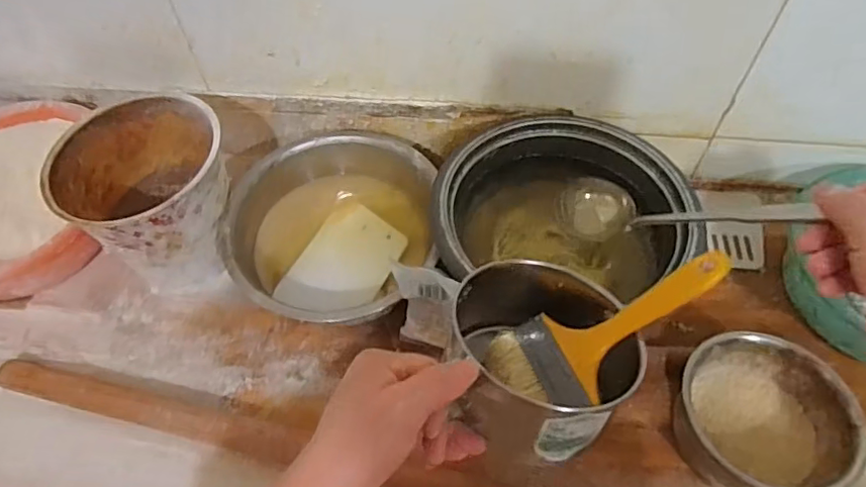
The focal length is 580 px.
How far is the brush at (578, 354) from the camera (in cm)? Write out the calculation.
Opposite edges: (482, 362), (730, 268)
Actual size across the view ~ 19.5 cm
Apparent size = sqrt((730 - 482)**2 + (362 - 268)**2) = 265 px
Distance = focal length * actual size / apparent size = 580 * 19.5 / 265 = 42.7 cm
